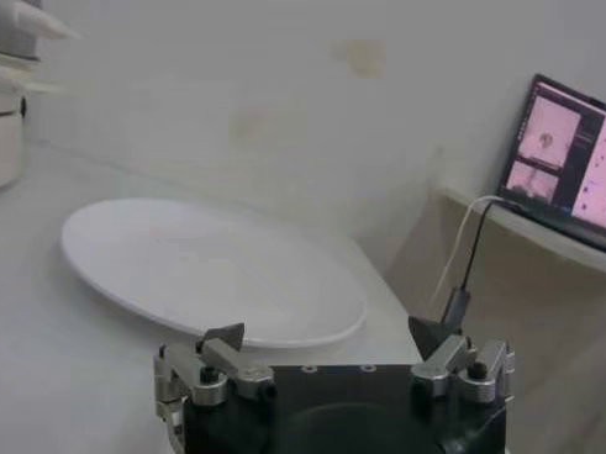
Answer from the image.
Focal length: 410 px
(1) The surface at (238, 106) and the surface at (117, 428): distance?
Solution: 58.7 cm
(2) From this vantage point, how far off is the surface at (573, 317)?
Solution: 89.9 cm
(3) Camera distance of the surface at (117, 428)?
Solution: 22.5 cm
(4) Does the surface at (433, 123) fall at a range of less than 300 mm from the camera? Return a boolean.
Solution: false
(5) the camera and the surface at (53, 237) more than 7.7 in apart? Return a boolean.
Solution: true
